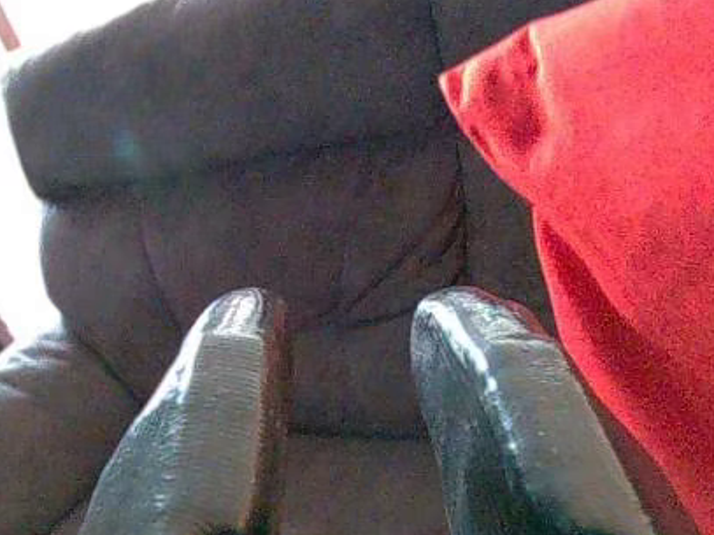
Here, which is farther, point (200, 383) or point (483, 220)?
point (483, 220)

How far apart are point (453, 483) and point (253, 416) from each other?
2.5 cm

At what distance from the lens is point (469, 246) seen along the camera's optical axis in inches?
25.12

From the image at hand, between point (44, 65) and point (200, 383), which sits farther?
point (44, 65)

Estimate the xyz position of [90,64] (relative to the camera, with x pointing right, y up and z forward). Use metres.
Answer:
(-0.297, 0.227, 0.769)

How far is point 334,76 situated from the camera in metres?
0.638

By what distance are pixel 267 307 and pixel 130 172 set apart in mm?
765

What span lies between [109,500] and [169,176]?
2.488ft

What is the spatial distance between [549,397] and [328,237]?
617 millimetres

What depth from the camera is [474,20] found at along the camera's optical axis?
0.571 metres

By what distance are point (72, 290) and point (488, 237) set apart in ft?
1.737

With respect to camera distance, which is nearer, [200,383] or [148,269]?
[200,383]

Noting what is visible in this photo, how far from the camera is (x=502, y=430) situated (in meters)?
0.065

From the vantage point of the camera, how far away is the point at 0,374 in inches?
33.25

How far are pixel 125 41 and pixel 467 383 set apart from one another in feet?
2.495

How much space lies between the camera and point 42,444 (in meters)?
0.803

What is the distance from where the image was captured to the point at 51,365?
0.850 meters

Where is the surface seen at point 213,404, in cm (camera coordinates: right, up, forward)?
(-1.3, -1.3, 6.5)

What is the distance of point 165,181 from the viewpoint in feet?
2.583

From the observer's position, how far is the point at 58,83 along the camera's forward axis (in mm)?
796

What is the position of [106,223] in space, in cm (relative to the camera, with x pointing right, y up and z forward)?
(-30.2, 5.3, 83.3)
